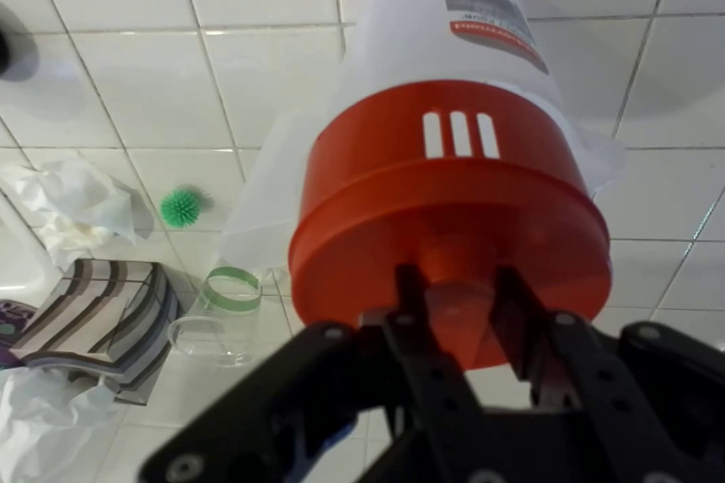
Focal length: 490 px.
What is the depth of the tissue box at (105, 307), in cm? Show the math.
Real size ~ 13.5 cm
Edges: (82, 371), (123, 261)
Size in pixels = sqrt((123 - 82)**2 + (371 - 261)**2) = 117 px
Distance = focal length * real size / size in pixels = 490 * 13.5 / 117 = 56.5 cm
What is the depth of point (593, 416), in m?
0.086
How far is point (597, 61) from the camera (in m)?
0.376
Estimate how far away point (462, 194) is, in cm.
14.4
